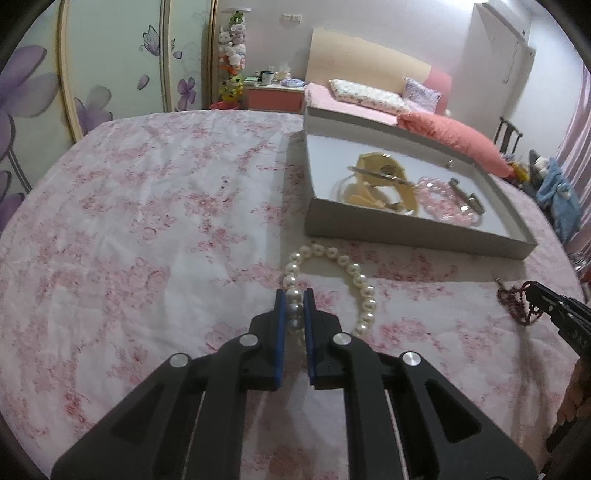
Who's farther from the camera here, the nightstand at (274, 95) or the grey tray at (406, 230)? The nightstand
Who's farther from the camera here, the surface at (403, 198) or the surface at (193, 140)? The surface at (193, 140)
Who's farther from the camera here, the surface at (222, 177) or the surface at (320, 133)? The surface at (320, 133)
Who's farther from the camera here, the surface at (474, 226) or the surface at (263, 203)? The surface at (474, 226)
